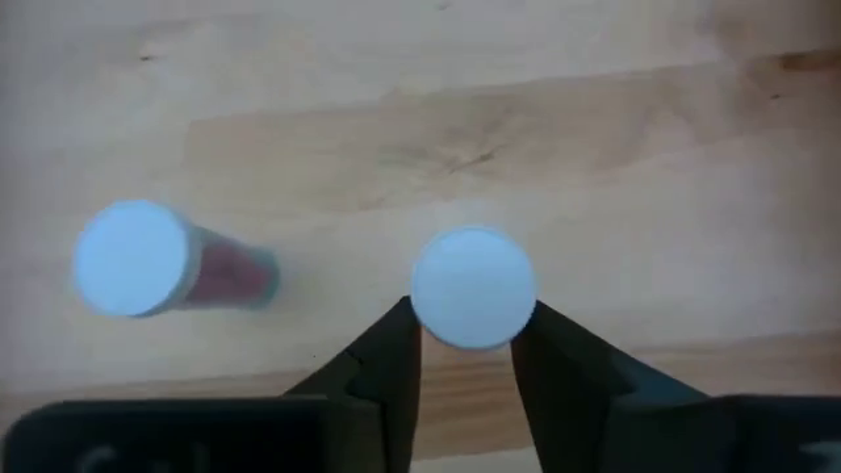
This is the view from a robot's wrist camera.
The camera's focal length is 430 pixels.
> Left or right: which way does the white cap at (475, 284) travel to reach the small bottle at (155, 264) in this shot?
Left
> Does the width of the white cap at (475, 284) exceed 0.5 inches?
Yes
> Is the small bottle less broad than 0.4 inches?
No
